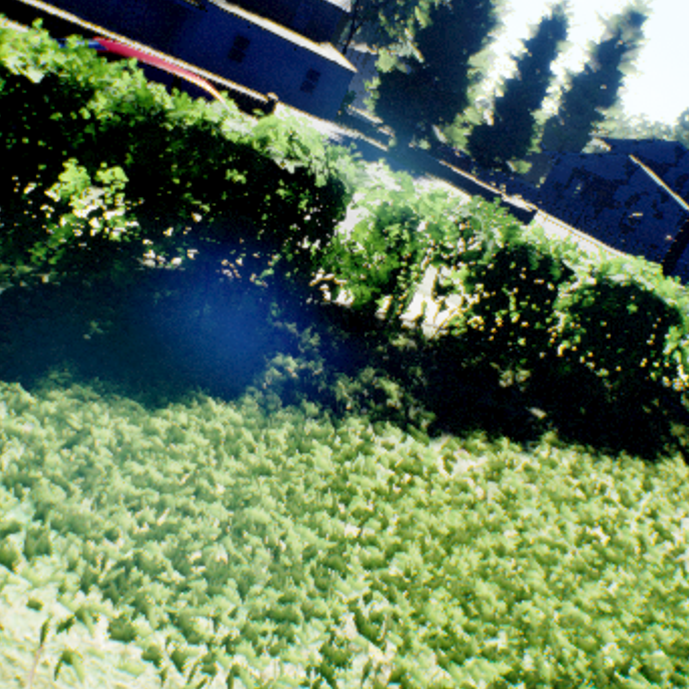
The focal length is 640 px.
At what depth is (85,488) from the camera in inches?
135

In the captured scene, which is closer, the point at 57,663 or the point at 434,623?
the point at 57,663

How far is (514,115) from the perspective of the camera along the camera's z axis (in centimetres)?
5177

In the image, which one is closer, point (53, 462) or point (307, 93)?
point (53, 462)

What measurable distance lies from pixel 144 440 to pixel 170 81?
5.95m

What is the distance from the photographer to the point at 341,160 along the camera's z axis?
578 cm

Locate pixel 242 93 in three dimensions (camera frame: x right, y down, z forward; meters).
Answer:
(-3.52, -8.68, 20.96)

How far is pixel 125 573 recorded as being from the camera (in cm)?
317

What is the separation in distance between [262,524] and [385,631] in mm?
836

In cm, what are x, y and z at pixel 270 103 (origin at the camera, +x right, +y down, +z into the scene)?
(-261, -855, 2159)

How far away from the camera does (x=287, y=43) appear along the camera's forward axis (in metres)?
35.2

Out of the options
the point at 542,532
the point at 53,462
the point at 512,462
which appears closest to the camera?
the point at 53,462

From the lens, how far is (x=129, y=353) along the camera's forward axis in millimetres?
4780

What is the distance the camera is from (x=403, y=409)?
611cm

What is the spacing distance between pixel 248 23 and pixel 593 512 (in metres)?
34.7

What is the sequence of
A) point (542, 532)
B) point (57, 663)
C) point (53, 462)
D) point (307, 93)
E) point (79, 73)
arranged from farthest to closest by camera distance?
point (307, 93) > point (542, 532) > point (79, 73) > point (53, 462) > point (57, 663)

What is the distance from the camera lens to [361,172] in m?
5.96

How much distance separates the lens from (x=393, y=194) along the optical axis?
620 cm

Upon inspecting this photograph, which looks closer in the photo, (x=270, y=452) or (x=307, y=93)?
(x=270, y=452)

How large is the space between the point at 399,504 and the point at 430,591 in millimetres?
708

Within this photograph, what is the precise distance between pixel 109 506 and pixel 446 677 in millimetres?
1846

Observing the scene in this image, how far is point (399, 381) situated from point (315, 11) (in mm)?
40133

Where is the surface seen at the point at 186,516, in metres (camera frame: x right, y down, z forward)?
(-0.86, 0.89, 3.67)
